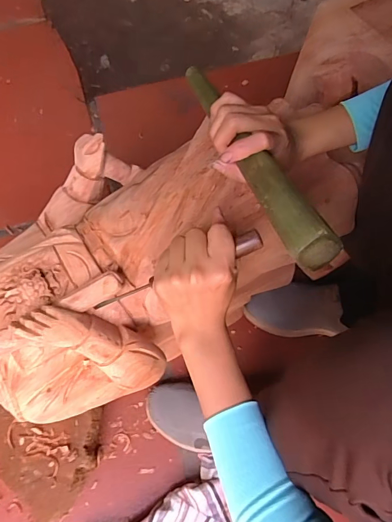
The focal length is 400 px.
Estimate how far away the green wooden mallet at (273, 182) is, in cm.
41.3
